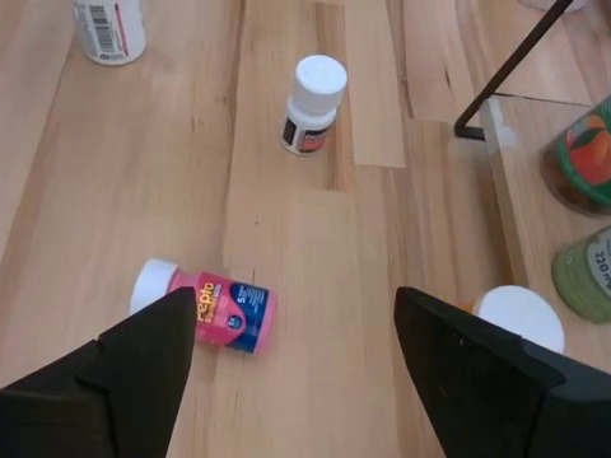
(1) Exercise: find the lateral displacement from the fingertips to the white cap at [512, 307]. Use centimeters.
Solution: In the left-right direction, the white cap at [512, 307] is displaced from the claw by 11.7cm right.
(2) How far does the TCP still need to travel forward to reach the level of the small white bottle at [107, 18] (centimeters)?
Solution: The small white bottle at [107, 18] lies ahead of the gripper tips, along the gripper axis, by 22.5cm.
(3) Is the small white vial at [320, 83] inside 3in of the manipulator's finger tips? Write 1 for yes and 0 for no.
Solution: 0
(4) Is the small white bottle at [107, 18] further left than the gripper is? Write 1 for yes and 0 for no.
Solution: 1
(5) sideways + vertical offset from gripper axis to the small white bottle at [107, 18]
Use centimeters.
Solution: The sideways and vertical offset from the gripper's axis to the small white bottle at [107, 18] is 11.9cm left and 9.5cm up.
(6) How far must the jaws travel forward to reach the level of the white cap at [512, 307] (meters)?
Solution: In the gripper's forward direction, the gap from the tips to the white cap at [512, 307] measures 0.087m.
